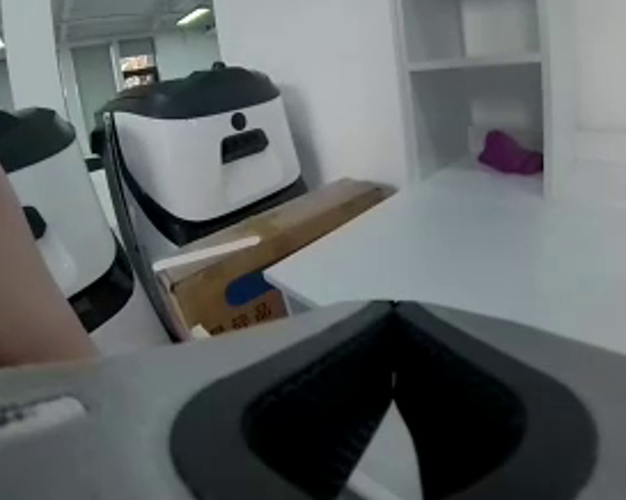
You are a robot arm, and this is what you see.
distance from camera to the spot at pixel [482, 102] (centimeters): 68.4
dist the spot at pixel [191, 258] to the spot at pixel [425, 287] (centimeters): 53.3
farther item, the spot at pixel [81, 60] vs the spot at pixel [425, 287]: spot at pixel [81, 60]
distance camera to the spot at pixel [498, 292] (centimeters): 37.3
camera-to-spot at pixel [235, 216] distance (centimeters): 104.8
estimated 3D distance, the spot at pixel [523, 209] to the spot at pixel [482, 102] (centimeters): 34.7
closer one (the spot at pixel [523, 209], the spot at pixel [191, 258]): spot at pixel [523, 209]
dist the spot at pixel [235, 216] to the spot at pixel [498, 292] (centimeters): 81.7
